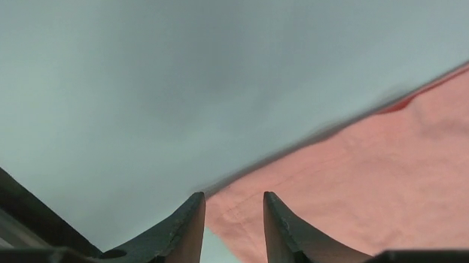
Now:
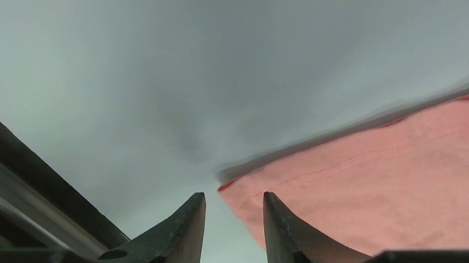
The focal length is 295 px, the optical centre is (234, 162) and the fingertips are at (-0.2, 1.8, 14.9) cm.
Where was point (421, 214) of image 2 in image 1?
[376, 215]
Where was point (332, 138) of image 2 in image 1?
[281, 155]
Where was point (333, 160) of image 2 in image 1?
[286, 174]
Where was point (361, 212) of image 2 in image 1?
[323, 218]
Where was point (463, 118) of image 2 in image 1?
[385, 128]
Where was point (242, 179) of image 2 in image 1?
[213, 197]
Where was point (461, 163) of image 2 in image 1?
[396, 165]
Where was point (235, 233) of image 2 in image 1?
[210, 248]
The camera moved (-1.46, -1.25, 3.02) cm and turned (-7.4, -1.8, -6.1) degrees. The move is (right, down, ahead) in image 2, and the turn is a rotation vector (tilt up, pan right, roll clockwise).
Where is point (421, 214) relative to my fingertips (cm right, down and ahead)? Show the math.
Match in image 1: (376, 215)
Lens distortion: small
Corrected for the turn = (376, 215) rotated by (7.4, 1.8, 6.1) degrees = (380, 192)
Disparity in x = 380 − 421 = -41 px
Pixels from centre = 380 − 234 = 146 px
Depth = (focal length × move right − pixels from centre × move ahead) ÷ disparity = (295 × (-1.46) − 146 × 3.02) ÷ (-41) = (-430.7 − 440.92) ÷ (-41) = -871.62 ÷ (-41) = 21.3 cm
Right of the camera ≈ 13.8 cm
Down from the camera ≈ 3.9 cm
From the fingertips = (right, down, depth) − fingertips = (13.8, 3.9, 21.3) − (-0.2, 1.8, 14.9) = (14.0, 2.1, 6.4) cm
Would closing now pinch that exact spot? no
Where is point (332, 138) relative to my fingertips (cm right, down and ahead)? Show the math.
Match in image 1: (281, 155)
Lens distortion: small
Corrected for the turn = (281, 155) rotated by (7.4, 1.8, 6.1) degrees = (294, 122)
Disparity in x = 294 − 332 = -38 px
Pixels from centre = 294 − 234 = 60 px
Depth = (focal length × move right − pixels from centre × move ahead) ÷ disparity = (295 × (-1.46) − 60 × 3.02) ÷ (-38) = (-430.7 − 181.2) ÷ (-38) = -611.9 ÷ (-38) = 16.1 cm
Right of the camera = (x − centre x) × depth ÷ focal length = (332 − 234) × 16.1 ÷ 295 = 5.3 cm
Down from the camera = (y − centre y) × depth ÷ focal length = (138 − 162) × 16.1 ÷ 295 = -1.3 cm
From the fingertips = (right, down, depth) − fingertips = (5.3, -1.3, 16.1) − (-0.2, 1.8, 14.9) = (5.5, -3.1, 1.2) cm
Would closing now pinch that exact spot? no
